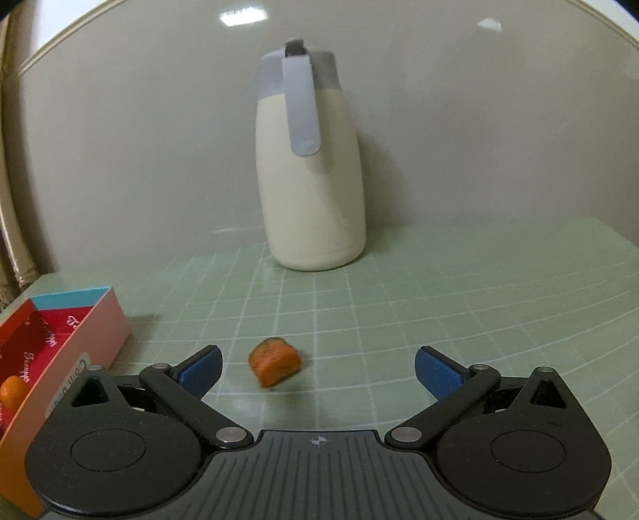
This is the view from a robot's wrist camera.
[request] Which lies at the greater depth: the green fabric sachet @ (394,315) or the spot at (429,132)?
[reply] I can't answer that: there isn't a green fabric sachet in the photo.
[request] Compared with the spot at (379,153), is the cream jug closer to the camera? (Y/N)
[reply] Y.
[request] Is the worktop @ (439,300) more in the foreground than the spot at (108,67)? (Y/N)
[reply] Y.
